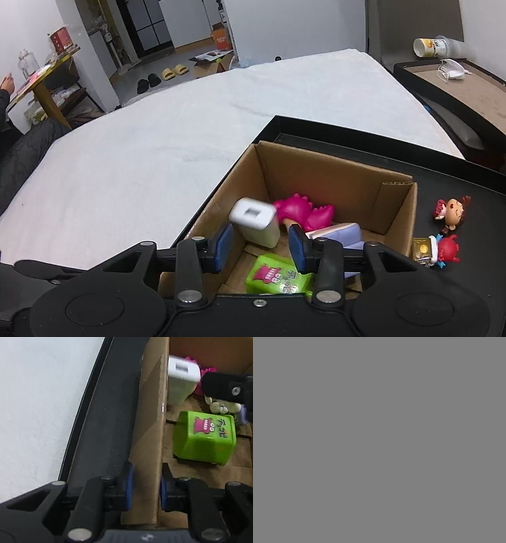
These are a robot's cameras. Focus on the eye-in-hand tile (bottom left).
From where this photo was taken, how far away is the open brown cardboard box located at x=151, y=405?
(A) 15.4cm
(B) 9.3cm
A
Camera-to-shallow black tray located at x=100, y=405 range?
(A) 24.2cm
(B) 49.7cm
(C) 11.8cm
A
Estimate the distance from the camera to the spot at pixel x=252, y=371.
(A) 11.4cm
(B) 22.8cm
B
Tell me: the spot at pixel x=137, y=472 or the spot at pixel x=40, y=475, which is nearer the camera?
(A) the spot at pixel x=40, y=475
(B) the spot at pixel x=137, y=472
B
How far off is the shallow black tray located at x=100, y=405 from the open brown cardboard box located at x=151, y=405?
(A) 6.5cm
(B) 4.2cm
(C) 15.5cm
(D) 10.0cm
D
What distance separates the spot at pixel x=25, y=364 from the spot at pixel x=252, y=371?
(A) 16.7cm
(B) 27.5cm
B
Which one's further back, the spot at pixel x=10, y=421 or the spot at pixel x=154, y=440?
(A) the spot at pixel x=154, y=440
(B) the spot at pixel x=10, y=421
B
The spot at pixel x=32, y=504 vs the spot at pixel x=25, y=364, which is nearer the lens?
(A) the spot at pixel x=25, y=364
(B) the spot at pixel x=32, y=504
B
